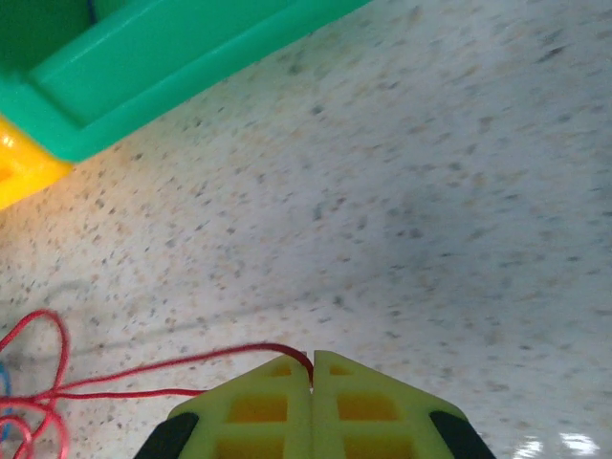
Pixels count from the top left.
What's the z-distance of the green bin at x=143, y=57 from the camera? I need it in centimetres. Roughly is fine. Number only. 11
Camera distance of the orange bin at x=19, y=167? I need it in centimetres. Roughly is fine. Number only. 13
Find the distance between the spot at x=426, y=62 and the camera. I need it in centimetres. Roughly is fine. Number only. 12
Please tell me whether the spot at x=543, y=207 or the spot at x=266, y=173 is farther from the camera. spot at x=266, y=173
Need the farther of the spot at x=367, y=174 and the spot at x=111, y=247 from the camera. spot at x=111, y=247
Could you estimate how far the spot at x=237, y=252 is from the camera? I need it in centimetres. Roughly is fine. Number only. 14
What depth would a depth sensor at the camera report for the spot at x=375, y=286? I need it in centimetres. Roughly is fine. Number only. 13
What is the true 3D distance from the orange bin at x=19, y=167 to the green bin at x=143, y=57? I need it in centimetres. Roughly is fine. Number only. 6
